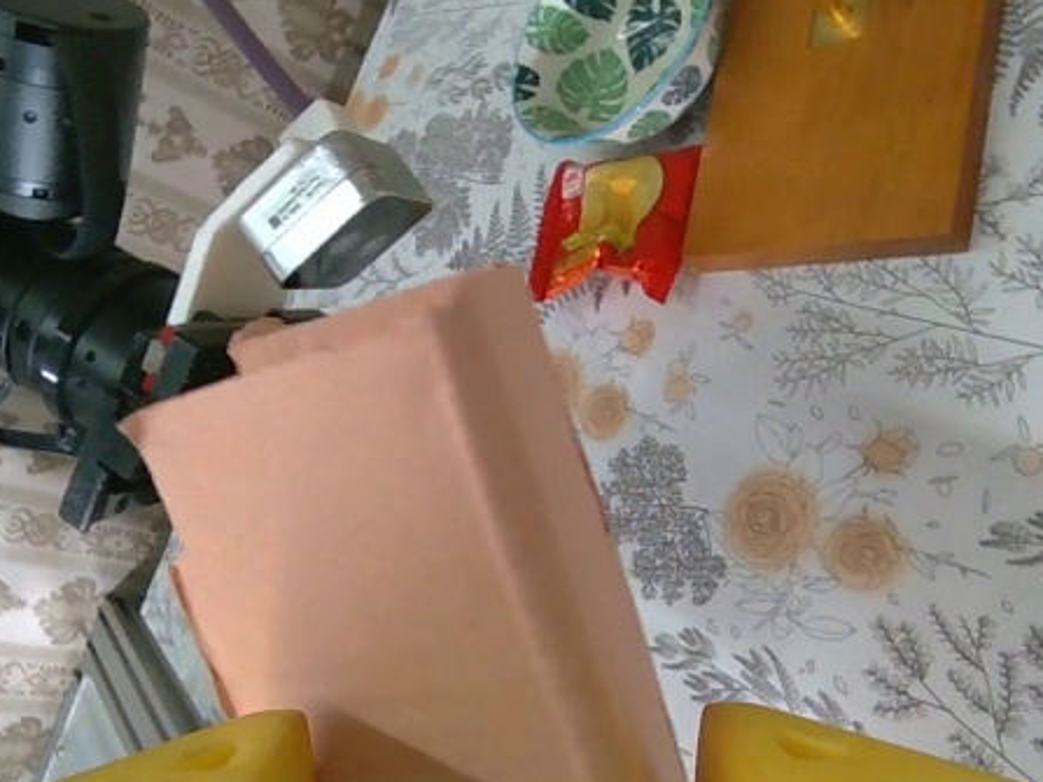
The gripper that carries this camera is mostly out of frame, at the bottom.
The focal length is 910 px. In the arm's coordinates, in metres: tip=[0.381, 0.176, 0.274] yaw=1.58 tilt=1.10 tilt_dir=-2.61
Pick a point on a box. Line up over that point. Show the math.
Box: at (395, 542)
Where the gripper would land: (506, 748)
Gap right in the picture: about 0.010 m, after correcting for the viewing angle (in raw pixels, the point is left of the landing spot)
Gap up in the picture: about 0.015 m
Picture right, in the arm's axes = (cos(yaw), sin(yaw)) = (cos(1.58), sin(1.58)) = (-0.009, 1.000)
Picture up, in the arm's axes = (-sin(yaw), cos(yaw)) = (-1.000, -0.009)
Move = gap right * picture right + gap up * picture up = 0.010 * (-0.009, 1.000) + 0.015 * (-1.000, -0.009) = (-0.015, 0.010) m
Goal = tip + move = (0.381, 0.176) + (-0.015, 0.010) = (0.366, 0.186) m
Length of the move = sqrt((-0.015)^2 + 0.010^2) = 0.018 m
Already lined up (within 0.02 m)? 0.018 < 0.02, so yes
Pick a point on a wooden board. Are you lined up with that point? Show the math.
Wooden board: at (862, 50)
Where the gripper would land: (506, 748)
Gap right in the picture: about -0.012 m, after correcting for the viewing angle (in raw pixels, the point is right of the landing spot)
Gap up in the picture: about 0.279 m
Picture right, in the arm's axes = (cos(yaw), sin(yaw)) = (cos(1.58), sin(1.58)) = (-0.009, 1.000)
Picture up, in the arm's axes = (-sin(yaw), cos(yaw)) = (-1.000, -0.009)
Move = gap right * picture right + gap up * picture up = -0.012 * (-0.009, 1.000) + 0.279 * (-1.000, -0.009) = (-0.279, -0.015) m
Goal = tip + move = (0.381, 0.176) + (-0.279, -0.015) = (0.102, 0.161) m
Length of the move = sqrt((-0.279)^2 + (-0.015)^2) = 0.279 m
Lined up (within 0.02 m)? 0.279 >= 0.02, so no
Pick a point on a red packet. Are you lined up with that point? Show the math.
Red packet: at (617, 225)
Where the gripper would land: (506, 748)
Gap right in the picture: about -0.140 m, after correcting for the viewing angle (in raw pixels, the point is right of the landing spot)
Gap up in the picture: about 0.257 m
Picture right, in the arm's axes = (cos(yaw), sin(yaw)) = (cos(1.58), sin(1.58)) = (-0.009, 1.000)
Picture up, in the arm's axes = (-sin(yaw), cos(yaw)) = (-1.000, -0.009)
Move = gap right * picture right + gap up * picture up = -0.140 * (-0.009, 1.000) + 0.257 * (-1.000, -0.009) = (-0.256, -0.142) m
Goal = tip + move = (0.381, 0.176) + (-0.256, -0.142) = (0.125, 0.034) m
Length of the move = sqrt((-0.256)^2 + (-0.142)^2) = 0.293 m
Lined up (within 0.02 m)? 0.293 >= 0.02, so no
